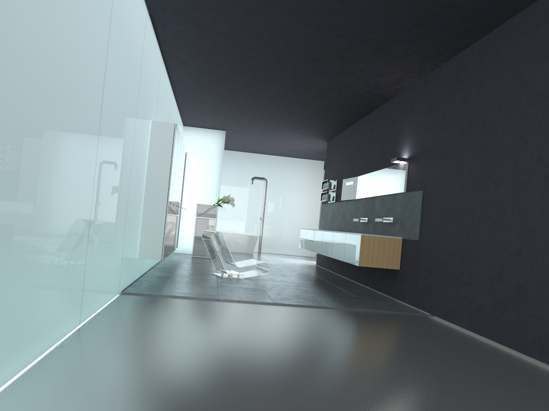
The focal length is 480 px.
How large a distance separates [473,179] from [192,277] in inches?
198

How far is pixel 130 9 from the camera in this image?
5.26 metres

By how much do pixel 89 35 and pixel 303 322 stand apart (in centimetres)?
370

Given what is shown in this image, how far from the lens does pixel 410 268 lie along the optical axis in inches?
305

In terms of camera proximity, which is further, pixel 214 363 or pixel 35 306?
pixel 214 363

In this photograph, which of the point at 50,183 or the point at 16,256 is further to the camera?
the point at 50,183

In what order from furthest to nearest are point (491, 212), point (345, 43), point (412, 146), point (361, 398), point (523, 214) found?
point (412, 146)
point (345, 43)
point (491, 212)
point (523, 214)
point (361, 398)

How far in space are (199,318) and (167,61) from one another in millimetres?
5059

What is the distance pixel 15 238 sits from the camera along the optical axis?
2758 mm

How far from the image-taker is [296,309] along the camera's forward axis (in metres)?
6.44

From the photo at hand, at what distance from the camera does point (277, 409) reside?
2854 mm

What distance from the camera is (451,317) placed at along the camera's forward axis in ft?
20.7

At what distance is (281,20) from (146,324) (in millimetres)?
4207

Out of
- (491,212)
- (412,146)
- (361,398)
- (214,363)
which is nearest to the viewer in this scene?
(361,398)

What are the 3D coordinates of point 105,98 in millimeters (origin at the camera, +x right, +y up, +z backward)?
(-1612, 1121, -4543)

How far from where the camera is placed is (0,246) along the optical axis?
2.56 m

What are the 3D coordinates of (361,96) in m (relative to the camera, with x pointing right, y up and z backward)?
(1.72, 2.36, -9.36)

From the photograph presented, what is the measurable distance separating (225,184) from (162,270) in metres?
9.00

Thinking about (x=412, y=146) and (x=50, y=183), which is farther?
(x=412, y=146)

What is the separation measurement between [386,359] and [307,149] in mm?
12455

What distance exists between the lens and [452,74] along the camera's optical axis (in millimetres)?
6944

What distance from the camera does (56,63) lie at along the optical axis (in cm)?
314

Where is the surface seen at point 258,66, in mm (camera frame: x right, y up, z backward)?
(-282, 2577, -8194)
